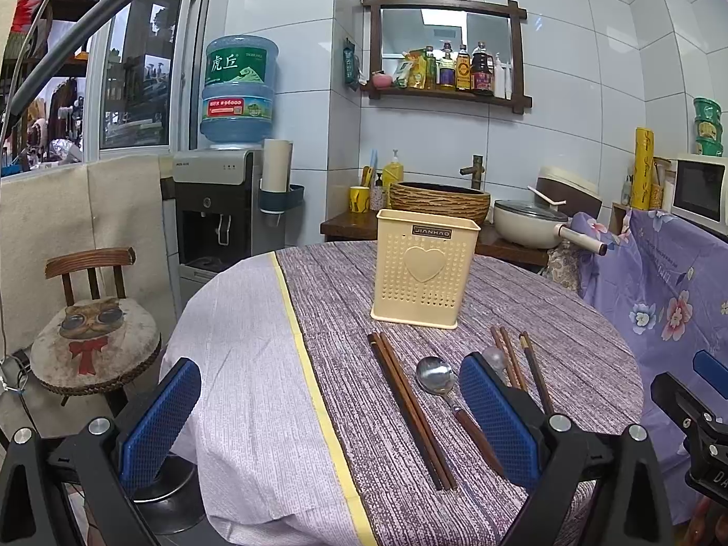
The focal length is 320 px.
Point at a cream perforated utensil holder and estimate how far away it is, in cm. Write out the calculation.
Pixel: (425, 253)
Edges: (376, 263), (468, 275)
Apparent size = sqrt((468 - 376)**2 + (275 - 263)**2) = 93 px
True size ~ 13.1 cm
Distance from the camera = focal length * true size / apparent size = 320 * 13.1 / 93 = 45.1 cm
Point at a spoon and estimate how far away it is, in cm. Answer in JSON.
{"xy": [433, 375], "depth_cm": 31.6}
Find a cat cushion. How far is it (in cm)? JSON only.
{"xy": [97, 345], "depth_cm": 49.9}
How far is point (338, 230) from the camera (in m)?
1.100
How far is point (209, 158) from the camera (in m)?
0.923
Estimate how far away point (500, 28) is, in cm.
100.6
